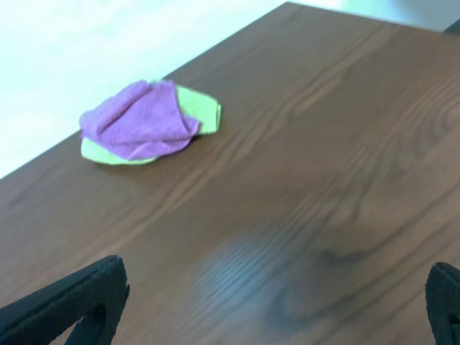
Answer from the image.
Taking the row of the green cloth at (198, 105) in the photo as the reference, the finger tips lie below it.
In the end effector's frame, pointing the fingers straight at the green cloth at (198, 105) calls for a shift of 122 millimetres to the left and 39 millimetres down.
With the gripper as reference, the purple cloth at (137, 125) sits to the left.
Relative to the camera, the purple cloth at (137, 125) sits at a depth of 446 millimetres.
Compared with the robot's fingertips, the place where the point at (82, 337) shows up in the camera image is lower.
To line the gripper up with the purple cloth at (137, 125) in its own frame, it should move 199 millimetres to the left and 54 millimetres down.
